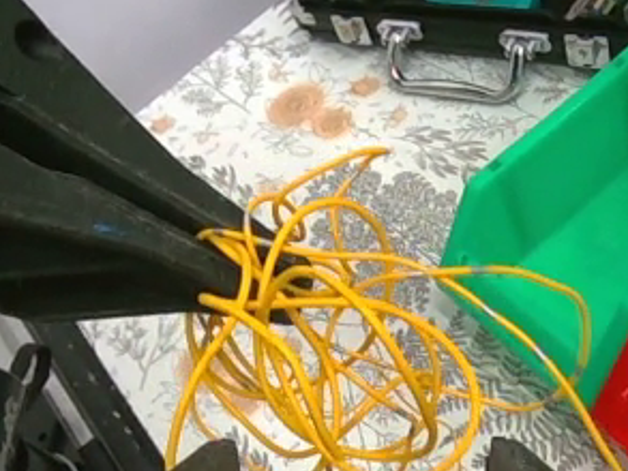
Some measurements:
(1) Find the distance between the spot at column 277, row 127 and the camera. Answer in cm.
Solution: 65
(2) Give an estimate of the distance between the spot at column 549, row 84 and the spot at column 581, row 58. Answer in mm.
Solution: 31
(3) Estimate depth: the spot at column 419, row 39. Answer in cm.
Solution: 61
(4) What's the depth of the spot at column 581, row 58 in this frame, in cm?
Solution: 55
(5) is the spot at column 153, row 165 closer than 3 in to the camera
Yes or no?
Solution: No
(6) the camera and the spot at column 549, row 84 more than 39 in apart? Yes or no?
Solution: No
